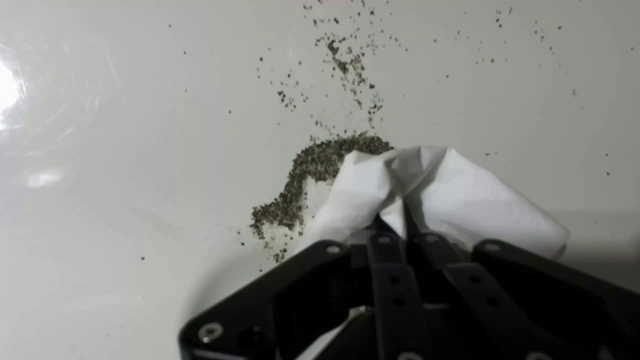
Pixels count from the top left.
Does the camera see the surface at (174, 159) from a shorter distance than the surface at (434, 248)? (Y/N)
N.

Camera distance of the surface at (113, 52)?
15.6 cm from the camera.

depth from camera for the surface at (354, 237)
Maybe 13.9 cm.

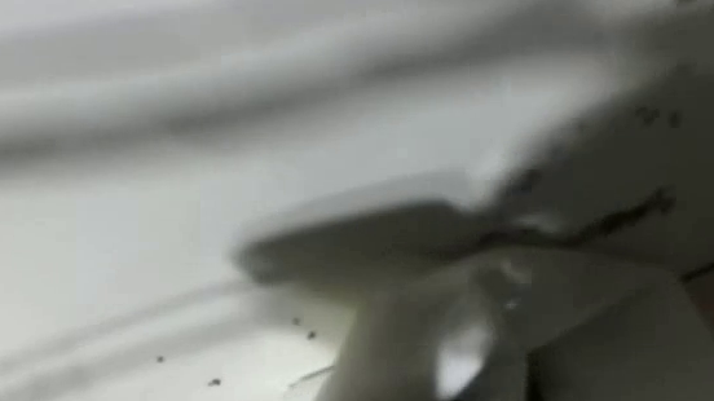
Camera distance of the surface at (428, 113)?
10.6 cm from the camera.

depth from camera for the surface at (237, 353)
Maybe 15.1 cm.

